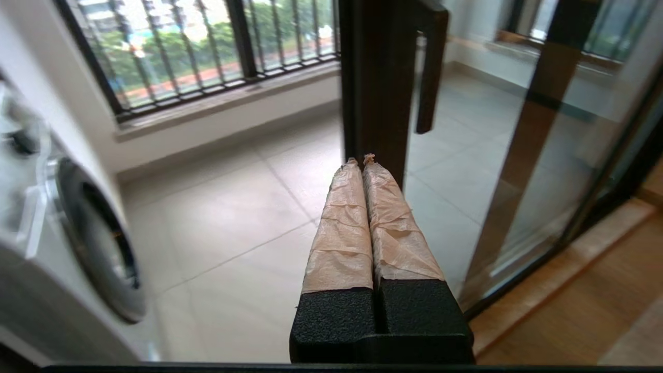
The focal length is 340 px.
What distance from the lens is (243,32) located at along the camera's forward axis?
67.52 inches

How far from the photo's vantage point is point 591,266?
1.386 meters

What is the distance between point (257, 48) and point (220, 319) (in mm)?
1363

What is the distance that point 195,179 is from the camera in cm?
167.0

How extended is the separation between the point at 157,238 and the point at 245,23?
1124 mm

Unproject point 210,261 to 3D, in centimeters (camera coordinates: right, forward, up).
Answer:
(-49.2, 133.6, -26.7)

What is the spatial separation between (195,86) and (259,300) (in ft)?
3.731

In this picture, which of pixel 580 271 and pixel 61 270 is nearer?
pixel 61 270

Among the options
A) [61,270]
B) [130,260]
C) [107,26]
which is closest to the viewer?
[61,270]

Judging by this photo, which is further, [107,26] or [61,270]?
[107,26]

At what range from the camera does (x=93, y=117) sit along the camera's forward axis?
133.9 centimetres

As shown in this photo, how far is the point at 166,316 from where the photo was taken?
3.835 feet

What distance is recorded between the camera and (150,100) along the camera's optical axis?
1607 millimetres

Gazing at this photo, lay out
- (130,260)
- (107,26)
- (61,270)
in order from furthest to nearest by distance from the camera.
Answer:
(107,26) → (130,260) → (61,270)

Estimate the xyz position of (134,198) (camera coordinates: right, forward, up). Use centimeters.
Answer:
(-93.8, 157.7, -1.7)

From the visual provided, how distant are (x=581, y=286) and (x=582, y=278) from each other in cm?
4.1

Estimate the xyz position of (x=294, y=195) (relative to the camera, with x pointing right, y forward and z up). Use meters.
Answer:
(-0.189, 1.613, -0.006)

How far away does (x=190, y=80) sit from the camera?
167.6 centimetres

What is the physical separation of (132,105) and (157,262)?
0.771m

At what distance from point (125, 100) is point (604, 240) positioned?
2252mm

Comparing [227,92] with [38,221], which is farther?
[227,92]

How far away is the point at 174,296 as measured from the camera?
122.7 centimetres

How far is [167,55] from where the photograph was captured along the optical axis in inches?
61.69
